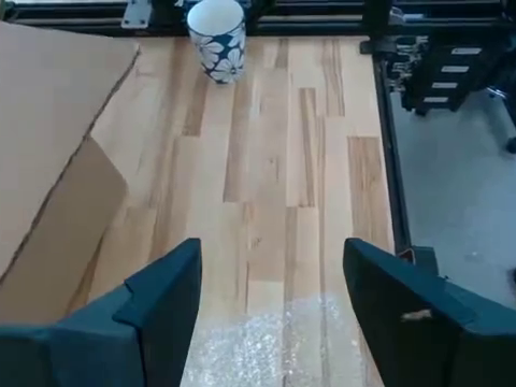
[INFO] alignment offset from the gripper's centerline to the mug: left by 2 inches; up by 4 inches
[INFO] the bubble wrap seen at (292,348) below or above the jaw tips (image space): below
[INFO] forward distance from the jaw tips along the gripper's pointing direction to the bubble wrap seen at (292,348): 9 inches
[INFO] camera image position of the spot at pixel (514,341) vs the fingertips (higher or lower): lower
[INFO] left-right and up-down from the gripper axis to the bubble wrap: right by 2 inches; down by 10 inches
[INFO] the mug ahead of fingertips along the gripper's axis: 17 inches
